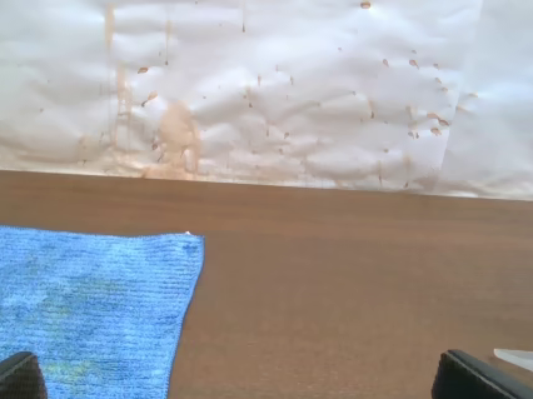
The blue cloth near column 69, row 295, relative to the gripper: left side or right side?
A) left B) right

A

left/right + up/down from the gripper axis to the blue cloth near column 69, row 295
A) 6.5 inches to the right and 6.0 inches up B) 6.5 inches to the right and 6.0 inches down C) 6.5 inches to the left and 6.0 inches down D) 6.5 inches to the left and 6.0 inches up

C

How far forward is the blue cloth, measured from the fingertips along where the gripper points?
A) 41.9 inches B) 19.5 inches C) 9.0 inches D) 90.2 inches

C

